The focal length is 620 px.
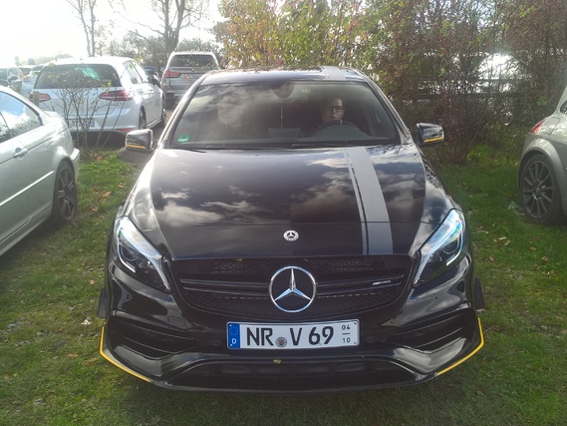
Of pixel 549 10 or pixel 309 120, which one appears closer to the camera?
pixel 309 120

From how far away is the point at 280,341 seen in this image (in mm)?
2574

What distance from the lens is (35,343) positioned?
3.71 metres

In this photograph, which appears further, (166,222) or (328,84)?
(328,84)

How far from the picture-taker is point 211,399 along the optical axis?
3.07 metres

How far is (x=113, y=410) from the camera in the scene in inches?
118

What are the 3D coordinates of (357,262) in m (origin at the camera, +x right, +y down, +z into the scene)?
(0.32, 0.21, 2.66)

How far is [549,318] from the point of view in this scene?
402 cm

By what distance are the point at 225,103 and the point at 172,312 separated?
208cm

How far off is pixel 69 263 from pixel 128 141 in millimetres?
1378

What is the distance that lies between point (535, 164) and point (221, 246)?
4.35 meters

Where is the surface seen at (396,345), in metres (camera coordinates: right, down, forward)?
(0.48, 0.56, 2.62)

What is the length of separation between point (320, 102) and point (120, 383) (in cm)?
232

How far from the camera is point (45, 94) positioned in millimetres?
9610

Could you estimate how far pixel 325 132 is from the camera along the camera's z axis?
4.08 metres

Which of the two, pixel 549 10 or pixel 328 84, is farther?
pixel 549 10

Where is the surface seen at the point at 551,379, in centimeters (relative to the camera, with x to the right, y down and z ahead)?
(140, 87, 325)

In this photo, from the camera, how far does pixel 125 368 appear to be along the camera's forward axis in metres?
2.75

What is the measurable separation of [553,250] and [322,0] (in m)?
5.74

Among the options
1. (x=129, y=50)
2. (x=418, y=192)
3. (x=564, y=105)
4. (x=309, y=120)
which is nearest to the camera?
(x=418, y=192)

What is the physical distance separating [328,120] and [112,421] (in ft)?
7.71

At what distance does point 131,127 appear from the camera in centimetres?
1000

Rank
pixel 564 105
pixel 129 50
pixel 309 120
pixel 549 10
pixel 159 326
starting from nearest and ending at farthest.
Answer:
pixel 159 326 → pixel 309 120 → pixel 564 105 → pixel 549 10 → pixel 129 50
